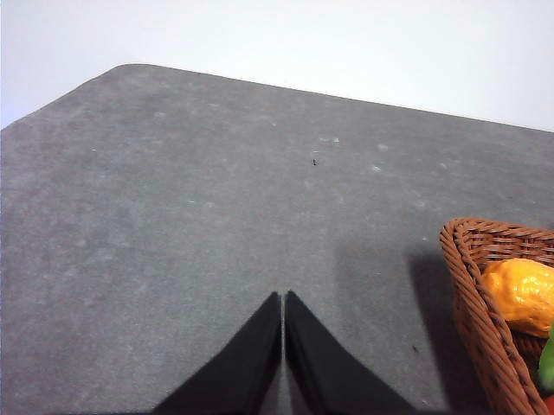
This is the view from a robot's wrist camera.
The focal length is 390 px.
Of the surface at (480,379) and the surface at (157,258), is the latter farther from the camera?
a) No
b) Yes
b)
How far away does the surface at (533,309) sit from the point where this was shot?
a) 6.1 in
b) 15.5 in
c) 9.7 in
c)
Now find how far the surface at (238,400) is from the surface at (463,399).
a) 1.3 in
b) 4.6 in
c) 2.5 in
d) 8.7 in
d)
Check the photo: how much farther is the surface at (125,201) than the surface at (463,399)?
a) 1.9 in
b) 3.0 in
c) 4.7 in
c)
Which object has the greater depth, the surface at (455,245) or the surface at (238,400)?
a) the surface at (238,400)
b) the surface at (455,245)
b)
